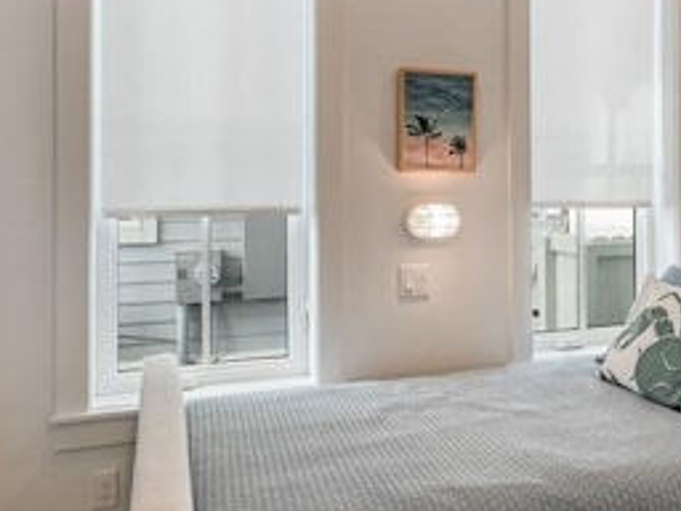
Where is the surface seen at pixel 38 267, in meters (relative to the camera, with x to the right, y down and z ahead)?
(-0.90, 0.02, 2.35)

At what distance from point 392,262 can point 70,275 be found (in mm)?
1039

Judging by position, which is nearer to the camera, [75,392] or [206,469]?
[206,469]

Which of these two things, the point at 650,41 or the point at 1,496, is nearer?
the point at 1,496

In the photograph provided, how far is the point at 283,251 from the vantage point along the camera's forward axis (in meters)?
2.66

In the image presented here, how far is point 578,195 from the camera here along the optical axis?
2884mm

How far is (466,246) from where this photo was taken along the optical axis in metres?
2.70

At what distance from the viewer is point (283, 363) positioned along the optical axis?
2.71 meters

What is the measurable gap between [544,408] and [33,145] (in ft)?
5.63

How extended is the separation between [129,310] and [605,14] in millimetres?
2153

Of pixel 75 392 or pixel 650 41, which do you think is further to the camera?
pixel 650 41

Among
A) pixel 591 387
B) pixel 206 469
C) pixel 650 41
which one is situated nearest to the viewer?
pixel 206 469

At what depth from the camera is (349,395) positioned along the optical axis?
233 cm

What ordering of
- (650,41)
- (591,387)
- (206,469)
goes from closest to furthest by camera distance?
(206,469) < (591,387) < (650,41)

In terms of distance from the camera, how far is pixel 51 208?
2330 mm

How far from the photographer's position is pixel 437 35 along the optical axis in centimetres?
257

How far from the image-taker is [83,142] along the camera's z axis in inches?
91.3

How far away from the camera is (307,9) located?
248 centimetres

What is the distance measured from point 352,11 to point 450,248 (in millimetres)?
927

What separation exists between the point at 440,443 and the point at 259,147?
3.79ft

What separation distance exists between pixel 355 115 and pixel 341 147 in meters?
0.12

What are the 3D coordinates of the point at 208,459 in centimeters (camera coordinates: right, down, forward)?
(-30, 46, 185)

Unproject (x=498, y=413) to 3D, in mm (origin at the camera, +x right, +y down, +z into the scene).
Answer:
(461, 439, 2127)
